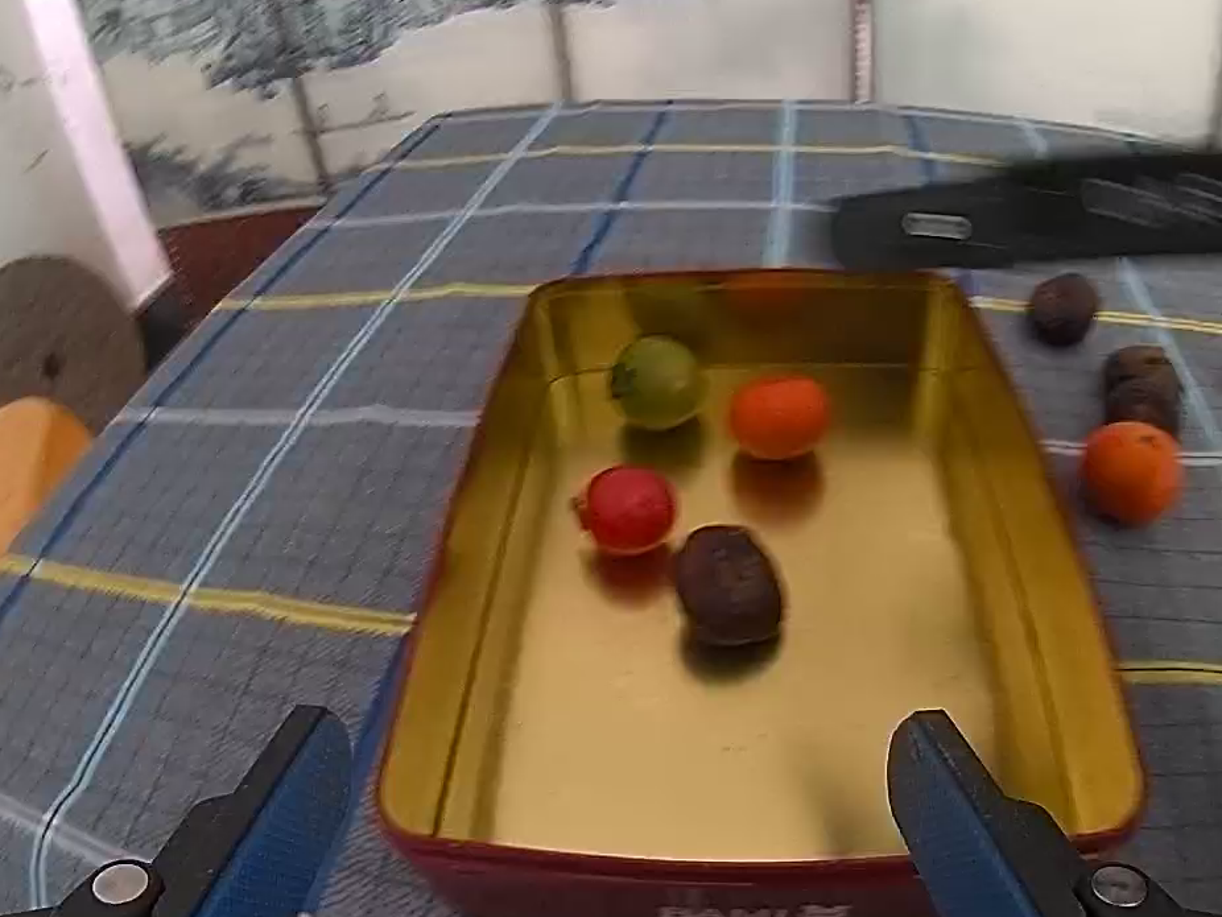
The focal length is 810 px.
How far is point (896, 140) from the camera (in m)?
0.547
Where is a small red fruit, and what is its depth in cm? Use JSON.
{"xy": [630, 508], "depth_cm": 25.7}
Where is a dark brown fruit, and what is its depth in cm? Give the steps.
Location: (726, 583)
Opposite edges: (712, 525), (742, 645)
Size in pixels = √((742 - 712)² + (645 - 525)²) = 124 px
True size ≈ 3.7 cm
Distance from the camera = focal length × true size / size in pixels = 810 × 3.7 / 124 = 24.2 cm
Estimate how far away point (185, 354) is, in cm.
42.2
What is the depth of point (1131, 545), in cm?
25.0
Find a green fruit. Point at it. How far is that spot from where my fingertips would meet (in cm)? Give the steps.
Where the fingertips would meet: pixel (613, 709), depth ≈ 13.1 cm
Green fruit: pixel (659, 383), depth ≈ 30.0 cm
Ahead = object depth - fingertip depth = 30.0 - 13.1 = 16.9 cm
Right of the fingertips ≈ 1.7 cm
Down from the fingertips ≈ -7.7 cm
Straight-line distance = √(ahead² + right² + down²) = √(16.9² + 1.7² + (-7.7)²) = 18.6 cm
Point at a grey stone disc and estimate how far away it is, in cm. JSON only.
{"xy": [40, 355], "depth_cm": 125.6}
